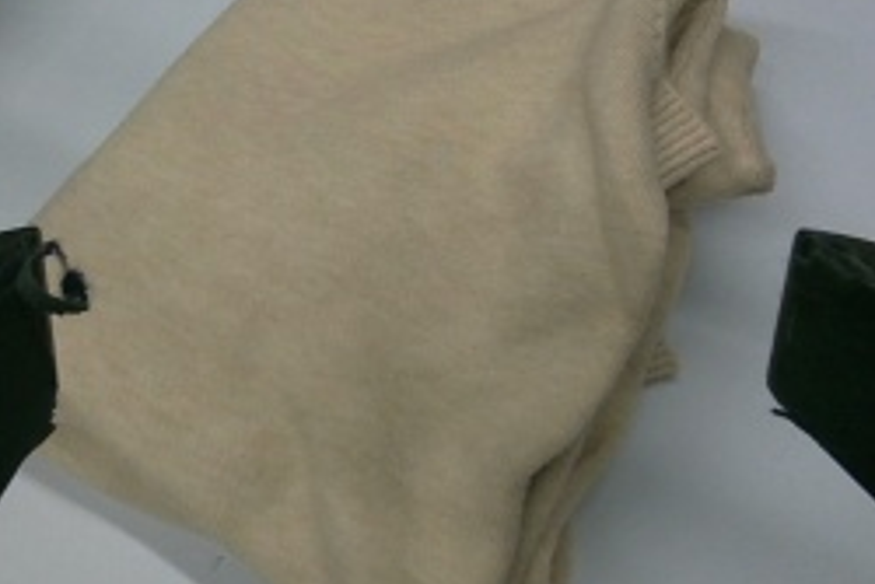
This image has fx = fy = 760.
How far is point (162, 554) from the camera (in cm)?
25.4
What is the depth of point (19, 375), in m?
0.077
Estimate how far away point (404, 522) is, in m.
0.199
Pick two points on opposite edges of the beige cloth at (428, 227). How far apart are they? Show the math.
Real size: about 19.9 cm
Endpoints: (154, 87), (659, 345)
Size in pixels = sqrt((659 - 154)^2 + (345 - 87)^2) = 567 px
